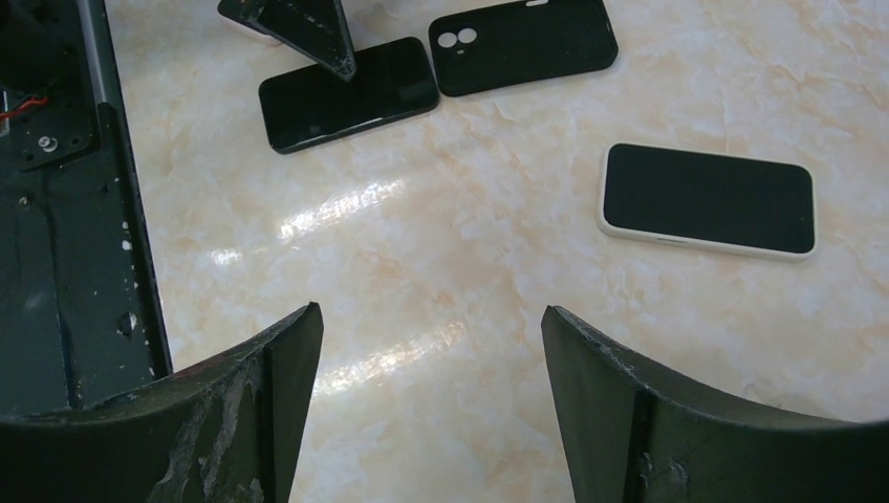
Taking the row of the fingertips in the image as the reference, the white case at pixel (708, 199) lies above it.
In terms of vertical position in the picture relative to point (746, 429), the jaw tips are further up.
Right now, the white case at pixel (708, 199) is 10.7 inches from the gripper tips.
